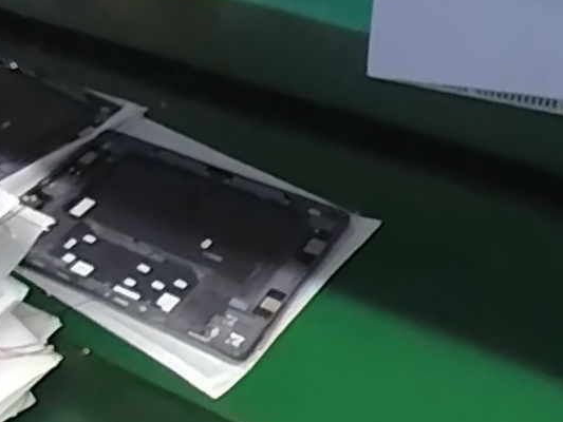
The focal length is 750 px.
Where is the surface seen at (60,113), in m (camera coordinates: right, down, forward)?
(-0.219, -0.097, 0.752)

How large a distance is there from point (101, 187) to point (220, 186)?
0.102m

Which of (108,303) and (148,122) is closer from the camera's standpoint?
(108,303)

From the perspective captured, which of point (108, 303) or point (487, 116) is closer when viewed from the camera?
point (108, 303)

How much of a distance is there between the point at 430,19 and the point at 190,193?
0.247 metres

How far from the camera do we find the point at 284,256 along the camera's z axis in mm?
577

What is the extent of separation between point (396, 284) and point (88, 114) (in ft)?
1.193

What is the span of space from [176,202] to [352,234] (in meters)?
0.157

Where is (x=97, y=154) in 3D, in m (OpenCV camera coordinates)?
(-0.166, -0.051, 0.684)

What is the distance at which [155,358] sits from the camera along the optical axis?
0.513 meters

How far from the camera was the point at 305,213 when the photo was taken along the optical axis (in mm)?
614

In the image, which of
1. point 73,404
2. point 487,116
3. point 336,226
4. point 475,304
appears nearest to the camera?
point 73,404

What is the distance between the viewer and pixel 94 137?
2.278ft

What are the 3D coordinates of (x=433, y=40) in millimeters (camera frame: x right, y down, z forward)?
(113, -127, 551)

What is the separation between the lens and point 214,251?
1.930ft

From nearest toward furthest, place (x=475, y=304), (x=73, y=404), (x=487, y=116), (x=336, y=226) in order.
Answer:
(x=73, y=404)
(x=475, y=304)
(x=336, y=226)
(x=487, y=116)

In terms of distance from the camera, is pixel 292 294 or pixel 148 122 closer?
pixel 292 294

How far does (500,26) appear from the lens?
523 millimetres

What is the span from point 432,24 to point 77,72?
43.1 cm

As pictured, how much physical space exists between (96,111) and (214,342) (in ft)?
1.024

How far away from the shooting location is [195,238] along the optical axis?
601mm

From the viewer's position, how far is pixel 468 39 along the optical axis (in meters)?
0.539

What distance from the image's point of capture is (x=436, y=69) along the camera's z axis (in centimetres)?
56.0
